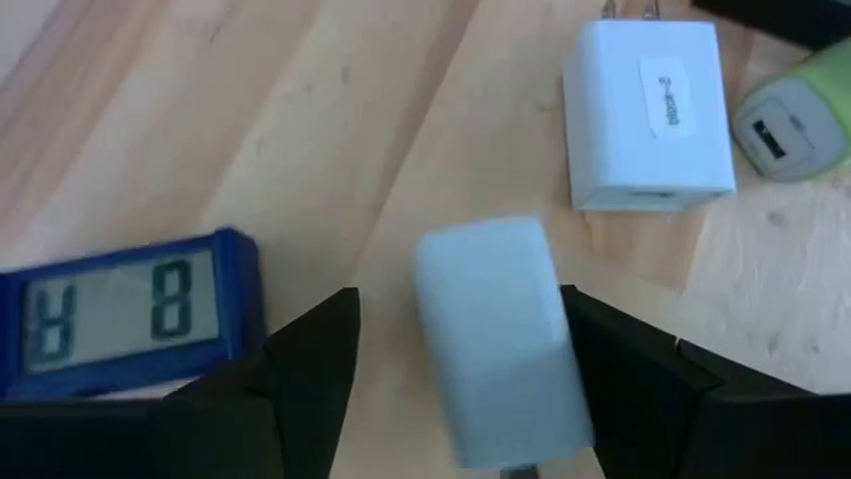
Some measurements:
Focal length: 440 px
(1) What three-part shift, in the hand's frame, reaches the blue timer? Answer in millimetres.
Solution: Left by 85 mm / down by 2 mm / back by 3 mm.
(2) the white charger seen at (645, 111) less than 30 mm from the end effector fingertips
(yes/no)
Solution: No.
